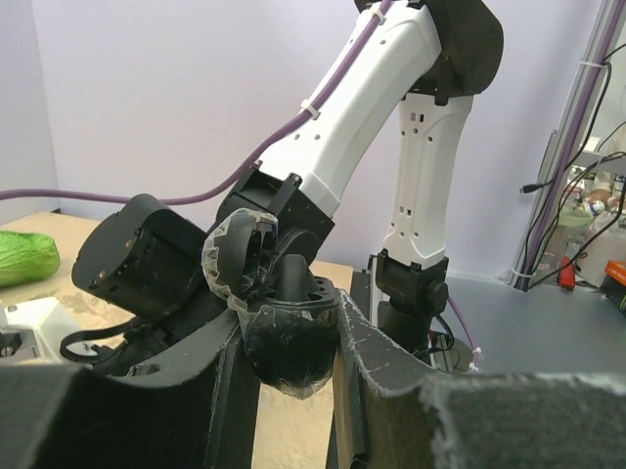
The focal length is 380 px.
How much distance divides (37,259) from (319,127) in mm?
508

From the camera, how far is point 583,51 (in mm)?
627

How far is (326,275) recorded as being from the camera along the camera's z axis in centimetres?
73.0

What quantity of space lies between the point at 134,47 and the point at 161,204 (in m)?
0.669

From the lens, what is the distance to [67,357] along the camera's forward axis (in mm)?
258

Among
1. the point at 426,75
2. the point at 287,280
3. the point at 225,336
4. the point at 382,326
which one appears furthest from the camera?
the point at 382,326

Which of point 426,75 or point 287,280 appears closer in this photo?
point 287,280

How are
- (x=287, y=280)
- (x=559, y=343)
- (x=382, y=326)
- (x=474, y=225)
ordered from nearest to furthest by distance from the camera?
(x=287, y=280) → (x=382, y=326) → (x=559, y=343) → (x=474, y=225)

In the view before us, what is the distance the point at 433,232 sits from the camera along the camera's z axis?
443mm

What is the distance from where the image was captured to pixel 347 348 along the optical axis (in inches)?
3.54

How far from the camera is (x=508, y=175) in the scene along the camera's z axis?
0.714 meters

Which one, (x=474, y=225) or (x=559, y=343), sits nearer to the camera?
(x=559, y=343)

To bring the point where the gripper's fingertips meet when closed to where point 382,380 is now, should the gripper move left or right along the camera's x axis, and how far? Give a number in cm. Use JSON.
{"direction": "right", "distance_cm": 2.0}

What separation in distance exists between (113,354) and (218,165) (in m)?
0.575

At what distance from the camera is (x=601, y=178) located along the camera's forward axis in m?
0.731

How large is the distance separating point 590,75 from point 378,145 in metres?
0.362

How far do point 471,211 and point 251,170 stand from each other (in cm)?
57.4

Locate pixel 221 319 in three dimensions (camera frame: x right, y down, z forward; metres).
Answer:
(-0.028, 0.024, 0.109)

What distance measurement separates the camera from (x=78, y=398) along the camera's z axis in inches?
1.27

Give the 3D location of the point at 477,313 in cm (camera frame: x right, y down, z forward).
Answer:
(27.2, 13.0, 65.2)

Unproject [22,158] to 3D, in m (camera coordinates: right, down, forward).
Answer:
(-0.603, -0.161, 0.767)

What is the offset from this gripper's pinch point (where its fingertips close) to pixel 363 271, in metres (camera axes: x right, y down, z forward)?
(0.102, 0.047, 0.663)

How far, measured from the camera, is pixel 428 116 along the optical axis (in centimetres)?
37.4

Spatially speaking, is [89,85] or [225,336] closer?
[225,336]

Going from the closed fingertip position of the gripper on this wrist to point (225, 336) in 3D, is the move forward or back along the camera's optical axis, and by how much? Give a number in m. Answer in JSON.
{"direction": "back", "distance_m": 0.053}

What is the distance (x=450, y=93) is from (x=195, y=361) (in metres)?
0.349

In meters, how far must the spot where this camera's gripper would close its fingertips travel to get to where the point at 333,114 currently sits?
0.182
